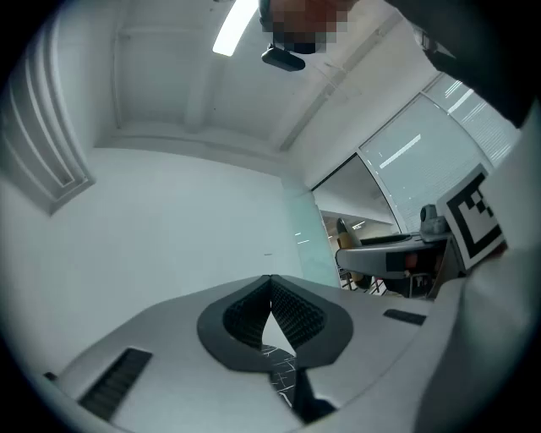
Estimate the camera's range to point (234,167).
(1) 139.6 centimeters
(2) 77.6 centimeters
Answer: 1
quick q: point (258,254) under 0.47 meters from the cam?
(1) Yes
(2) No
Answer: 2
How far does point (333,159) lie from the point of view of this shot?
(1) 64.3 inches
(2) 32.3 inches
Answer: 1
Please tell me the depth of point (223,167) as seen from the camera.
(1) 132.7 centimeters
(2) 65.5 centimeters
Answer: 1
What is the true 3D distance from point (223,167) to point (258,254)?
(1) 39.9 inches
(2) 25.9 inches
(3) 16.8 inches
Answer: 1
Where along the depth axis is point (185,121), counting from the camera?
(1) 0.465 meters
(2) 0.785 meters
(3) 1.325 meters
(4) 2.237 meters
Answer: 3
